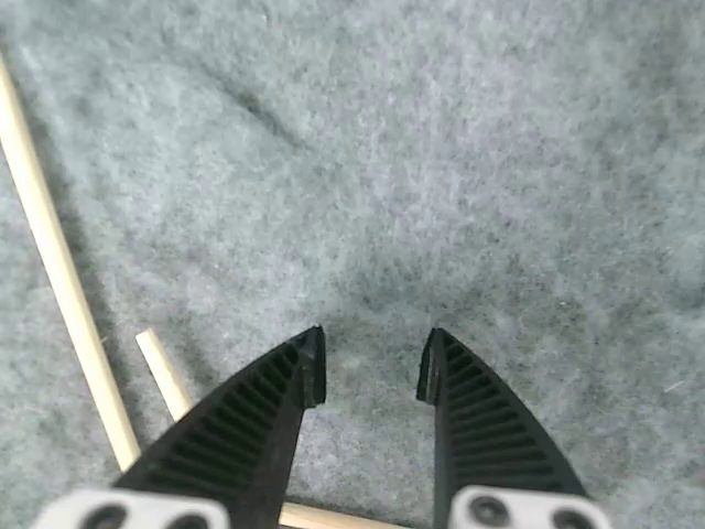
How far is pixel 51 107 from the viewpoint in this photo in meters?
0.115

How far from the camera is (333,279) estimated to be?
0.127m

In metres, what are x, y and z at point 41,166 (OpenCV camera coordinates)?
(-0.072, -0.022, 0.118)

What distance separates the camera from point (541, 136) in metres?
0.121

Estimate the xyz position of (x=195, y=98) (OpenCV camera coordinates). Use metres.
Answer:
(-0.035, -0.037, 0.116)

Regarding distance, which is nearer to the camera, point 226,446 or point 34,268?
point 226,446

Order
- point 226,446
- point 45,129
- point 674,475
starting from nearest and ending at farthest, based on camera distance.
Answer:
point 226,446
point 45,129
point 674,475

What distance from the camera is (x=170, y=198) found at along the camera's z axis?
0.397 ft

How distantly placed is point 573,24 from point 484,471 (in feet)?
0.325

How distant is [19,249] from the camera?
12.3 cm

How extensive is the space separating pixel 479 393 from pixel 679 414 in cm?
7.2

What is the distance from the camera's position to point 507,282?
0.422 feet

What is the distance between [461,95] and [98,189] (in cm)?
8.9

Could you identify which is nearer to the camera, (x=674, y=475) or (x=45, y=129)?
(x=45, y=129)

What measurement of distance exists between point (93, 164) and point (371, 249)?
69 millimetres

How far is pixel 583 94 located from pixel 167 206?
10.3cm

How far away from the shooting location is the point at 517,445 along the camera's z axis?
3.71 inches

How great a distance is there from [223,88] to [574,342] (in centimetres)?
10.9

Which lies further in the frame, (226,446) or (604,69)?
(604,69)

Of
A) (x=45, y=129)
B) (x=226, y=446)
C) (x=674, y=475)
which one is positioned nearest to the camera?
(x=226, y=446)

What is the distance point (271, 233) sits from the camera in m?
0.124

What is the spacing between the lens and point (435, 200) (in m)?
0.123

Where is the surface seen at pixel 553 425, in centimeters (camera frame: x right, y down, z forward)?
(5.7, 4.6, 13.8)
